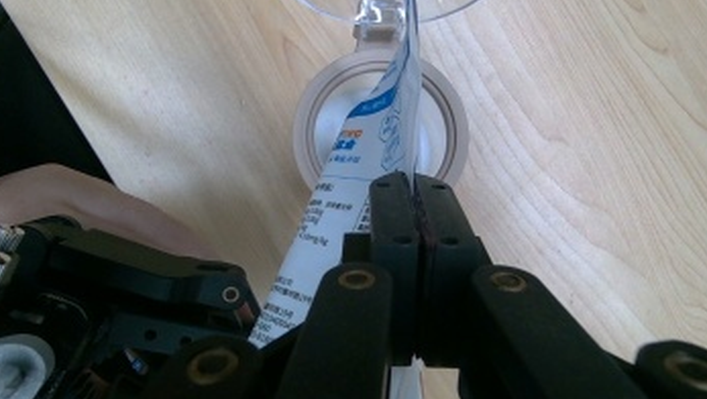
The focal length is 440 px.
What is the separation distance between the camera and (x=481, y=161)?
0.291m

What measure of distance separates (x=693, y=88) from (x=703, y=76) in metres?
0.011

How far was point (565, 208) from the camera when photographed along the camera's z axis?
0.963ft

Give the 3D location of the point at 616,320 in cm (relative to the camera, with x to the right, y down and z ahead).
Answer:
(18.1, 8.3, 29.7)

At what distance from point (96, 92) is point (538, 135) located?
0.287 metres

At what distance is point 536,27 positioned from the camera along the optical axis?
29.1cm

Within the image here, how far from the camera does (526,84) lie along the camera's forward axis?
29.1 cm

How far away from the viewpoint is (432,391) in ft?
0.960

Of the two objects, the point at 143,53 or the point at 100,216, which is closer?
the point at 100,216

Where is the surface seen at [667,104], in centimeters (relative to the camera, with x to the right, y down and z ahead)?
(21.7, -6.5, 29.5)

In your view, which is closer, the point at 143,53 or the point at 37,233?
the point at 37,233

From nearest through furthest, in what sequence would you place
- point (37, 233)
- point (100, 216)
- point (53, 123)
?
1. point (37, 233)
2. point (100, 216)
3. point (53, 123)

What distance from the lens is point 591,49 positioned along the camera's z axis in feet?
0.959

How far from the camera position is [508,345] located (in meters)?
0.060

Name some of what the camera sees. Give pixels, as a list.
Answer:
- pouch [371,125]

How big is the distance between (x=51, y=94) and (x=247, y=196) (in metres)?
0.167

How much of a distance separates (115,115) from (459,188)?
0.737 ft

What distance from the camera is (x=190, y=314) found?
0.139 meters
